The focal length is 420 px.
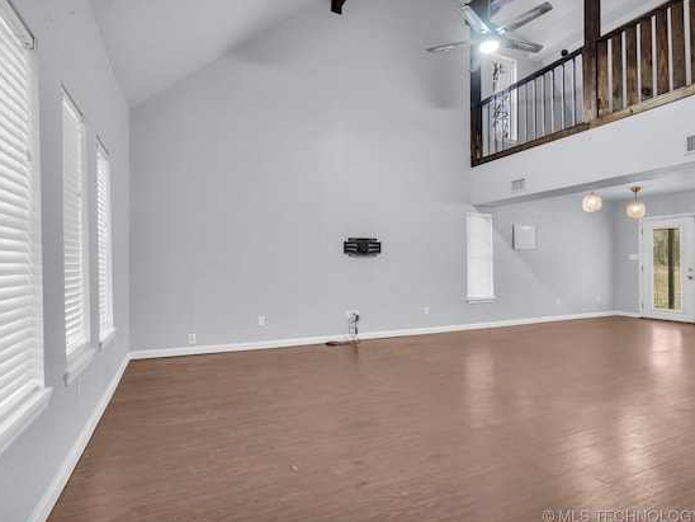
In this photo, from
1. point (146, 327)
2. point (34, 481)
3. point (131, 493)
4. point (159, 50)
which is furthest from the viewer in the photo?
point (146, 327)

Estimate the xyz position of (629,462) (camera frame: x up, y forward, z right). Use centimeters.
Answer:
(-121, 244, 170)

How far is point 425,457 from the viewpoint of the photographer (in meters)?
2.61

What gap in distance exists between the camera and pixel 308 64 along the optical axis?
6.41 meters

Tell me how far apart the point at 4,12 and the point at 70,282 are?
1.64 m

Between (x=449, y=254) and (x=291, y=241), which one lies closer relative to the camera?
(x=291, y=241)

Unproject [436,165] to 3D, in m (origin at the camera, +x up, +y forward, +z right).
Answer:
(1.67, 7.29, 1.58)

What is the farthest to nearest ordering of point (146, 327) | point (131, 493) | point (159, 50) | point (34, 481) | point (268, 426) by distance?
point (146, 327) > point (159, 50) > point (268, 426) > point (131, 493) > point (34, 481)

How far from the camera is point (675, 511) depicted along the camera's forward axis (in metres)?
1.96

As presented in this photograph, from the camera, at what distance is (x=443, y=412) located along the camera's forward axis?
3.40 metres

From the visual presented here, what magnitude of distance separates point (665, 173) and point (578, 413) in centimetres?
308

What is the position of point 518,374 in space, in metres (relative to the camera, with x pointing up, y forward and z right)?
(-1.24, 4.51, 1.87)

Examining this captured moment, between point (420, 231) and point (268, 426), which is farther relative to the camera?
point (420, 231)

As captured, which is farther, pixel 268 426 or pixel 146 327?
pixel 146 327

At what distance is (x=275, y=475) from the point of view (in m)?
2.45

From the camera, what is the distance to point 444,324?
7.31 m

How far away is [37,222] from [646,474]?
11.3 feet

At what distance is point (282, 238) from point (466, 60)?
4770 millimetres

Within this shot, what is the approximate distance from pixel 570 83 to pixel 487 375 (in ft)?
21.7

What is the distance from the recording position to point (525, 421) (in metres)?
3.16

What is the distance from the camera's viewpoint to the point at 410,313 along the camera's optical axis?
703cm

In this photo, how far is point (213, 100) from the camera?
592 centimetres

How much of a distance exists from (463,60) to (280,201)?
4.36m
